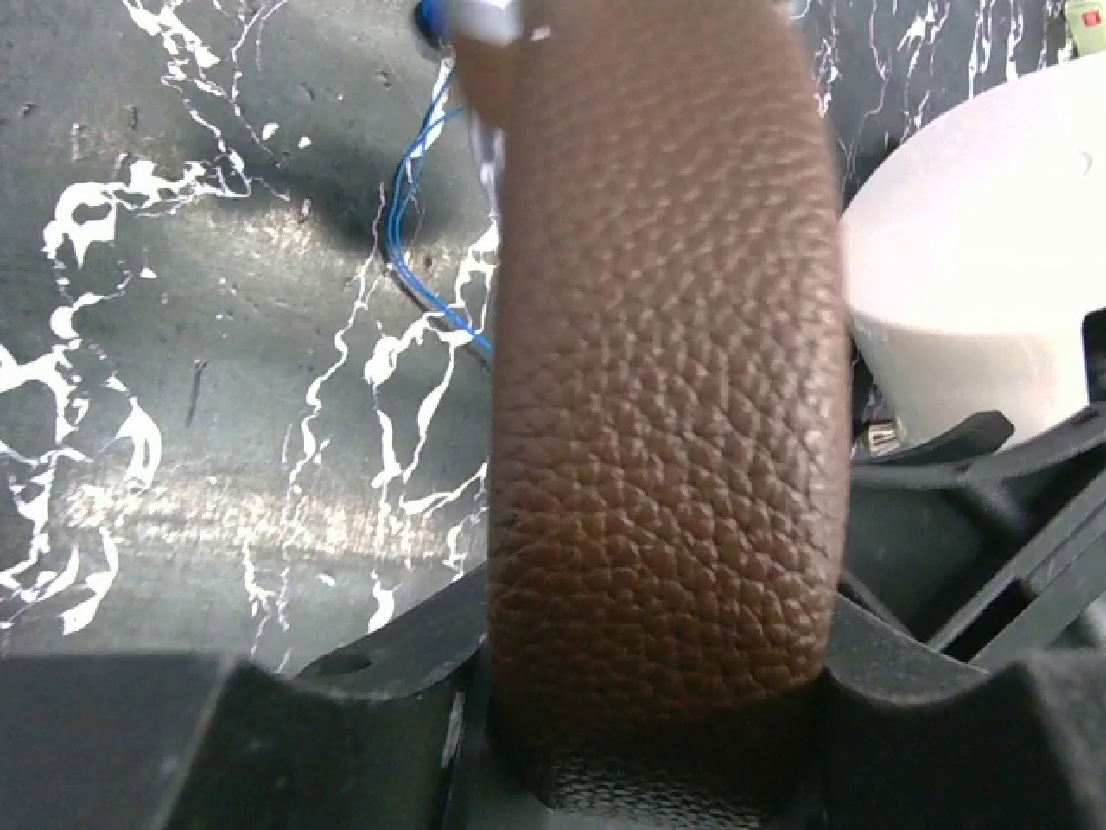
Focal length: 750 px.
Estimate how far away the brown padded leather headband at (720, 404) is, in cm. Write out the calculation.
Actual size ≈ 3.7 cm
Edges: (493, 404), (847, 404)
Size in the image = 847 − 493 = 354 px
Distance from the camera = focal length × actual size / size in the image = 750 × 3.7 / 354 = 7.8 cm
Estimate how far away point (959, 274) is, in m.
0.370
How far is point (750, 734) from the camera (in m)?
0.078
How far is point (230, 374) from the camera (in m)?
0.268
